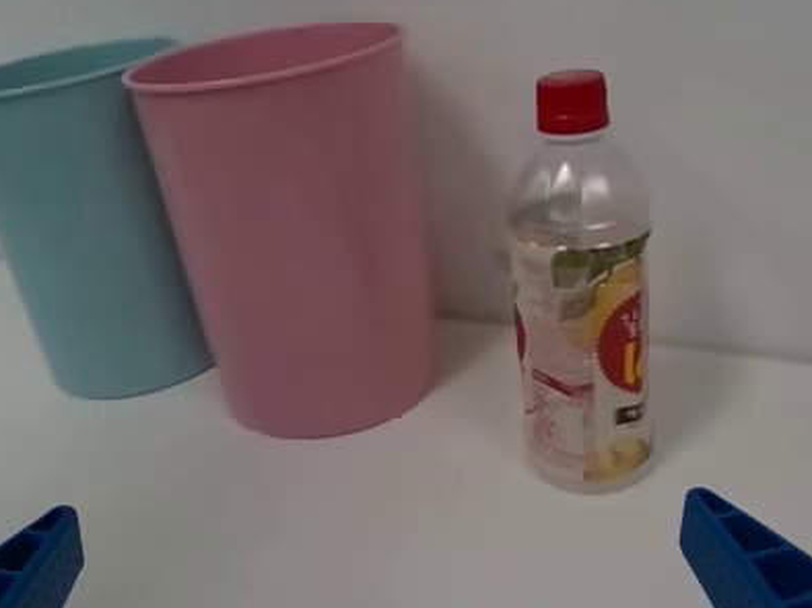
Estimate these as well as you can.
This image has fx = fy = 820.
Which way, left or right, should you tell someone standing behind the camera and facing the same way to turn so the light blue bin at (64, 165) is straight ahead? Left
Moving the light blue bin at (64, 165) away from the photo's centre by pushing: which side is the pusher on, right or left? Right
After setting the jaws for the label at (580, 334) and then reaching for the pink bin at (293, 200), is the jaw gap too wide or too narrow? Too narrow
